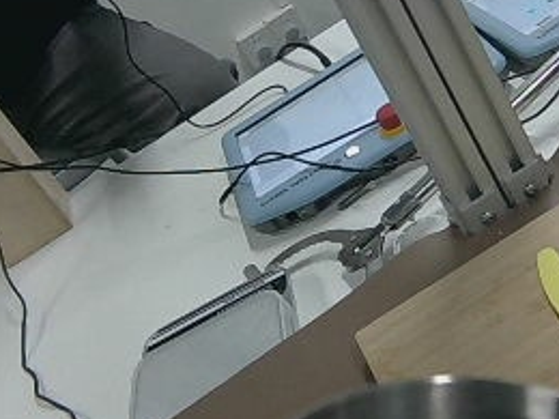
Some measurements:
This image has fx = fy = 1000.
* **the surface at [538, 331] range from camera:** 20.6 in.
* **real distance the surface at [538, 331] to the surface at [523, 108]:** 14.8 in.
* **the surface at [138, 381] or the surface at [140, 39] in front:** The surface at [138, 381].
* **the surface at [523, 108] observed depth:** 33.8 in.
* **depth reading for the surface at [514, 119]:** 23.8 in.
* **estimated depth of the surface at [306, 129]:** 41.1 in.
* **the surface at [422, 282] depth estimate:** 24.6 in.
